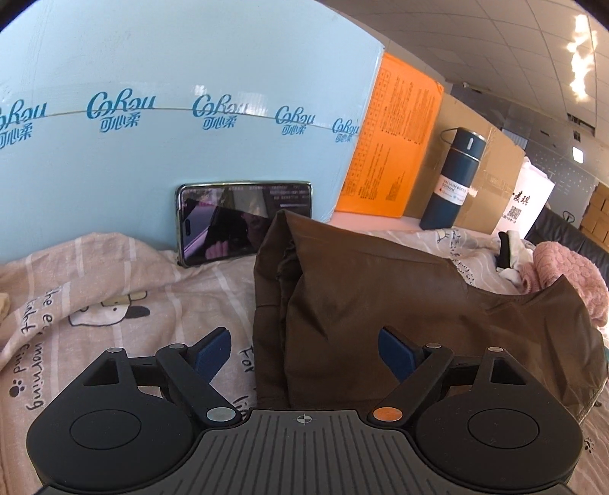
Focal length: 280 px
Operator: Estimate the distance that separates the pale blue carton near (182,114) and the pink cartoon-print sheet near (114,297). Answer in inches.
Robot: I'd say 5.5 in.
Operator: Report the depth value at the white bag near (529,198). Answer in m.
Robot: About 0.676 m.
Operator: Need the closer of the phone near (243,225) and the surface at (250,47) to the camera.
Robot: It's the surface at (250,47).
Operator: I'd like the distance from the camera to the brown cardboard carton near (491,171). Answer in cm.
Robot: Roughly 53.9 cm from the viewpoint.
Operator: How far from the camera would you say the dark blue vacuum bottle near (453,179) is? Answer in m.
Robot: The camera is 0.437 m from the dark blue vacuum bottle near (453,179).
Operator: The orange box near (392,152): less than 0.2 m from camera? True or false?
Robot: false
